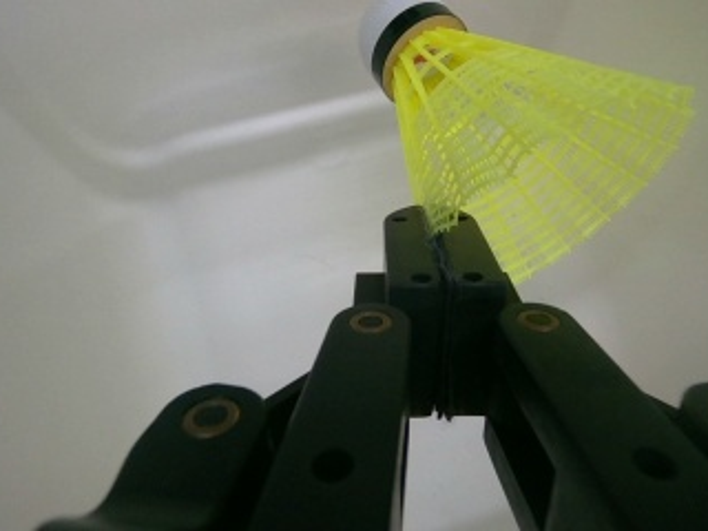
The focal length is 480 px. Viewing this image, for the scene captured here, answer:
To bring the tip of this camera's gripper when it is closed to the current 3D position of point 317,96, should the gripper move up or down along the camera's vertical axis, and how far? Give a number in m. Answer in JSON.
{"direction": "up", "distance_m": 0.062}

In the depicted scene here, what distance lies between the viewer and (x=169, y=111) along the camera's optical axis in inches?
7.38

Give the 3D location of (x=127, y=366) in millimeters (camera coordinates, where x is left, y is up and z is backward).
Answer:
(83, -37, -183)

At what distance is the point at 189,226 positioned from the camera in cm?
18.6

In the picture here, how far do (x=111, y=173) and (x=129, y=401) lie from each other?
0.279 feet

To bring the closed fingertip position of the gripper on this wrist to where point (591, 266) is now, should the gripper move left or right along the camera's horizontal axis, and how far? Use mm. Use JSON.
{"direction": "right", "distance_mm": 87}

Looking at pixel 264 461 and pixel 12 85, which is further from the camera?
pixel 12 85

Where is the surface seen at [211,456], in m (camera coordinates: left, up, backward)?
(0.016, -0.022, -0.056)

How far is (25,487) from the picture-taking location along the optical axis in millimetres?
184

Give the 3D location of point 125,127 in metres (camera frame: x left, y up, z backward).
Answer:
(0.086, 0.052, -0.187)

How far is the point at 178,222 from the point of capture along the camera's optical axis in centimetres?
18.6

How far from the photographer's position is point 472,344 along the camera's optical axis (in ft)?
0.279

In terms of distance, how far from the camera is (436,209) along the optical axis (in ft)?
0.370

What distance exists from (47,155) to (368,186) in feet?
0.401

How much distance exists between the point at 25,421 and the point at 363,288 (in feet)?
0.514

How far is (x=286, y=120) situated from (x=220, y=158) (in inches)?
1.15

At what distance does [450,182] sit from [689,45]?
17.4cm

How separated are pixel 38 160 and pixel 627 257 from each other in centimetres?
23.8

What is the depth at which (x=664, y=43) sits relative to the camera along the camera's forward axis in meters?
0.201

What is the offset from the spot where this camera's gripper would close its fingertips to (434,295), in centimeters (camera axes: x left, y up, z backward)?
(-0.1, -1.0, 2.2)

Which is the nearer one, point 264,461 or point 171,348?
point 264,461

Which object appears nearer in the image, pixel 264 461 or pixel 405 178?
pixel 264 461

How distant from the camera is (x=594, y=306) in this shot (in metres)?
0.194

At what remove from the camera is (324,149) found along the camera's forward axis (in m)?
0.189

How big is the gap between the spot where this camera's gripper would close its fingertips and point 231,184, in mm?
104
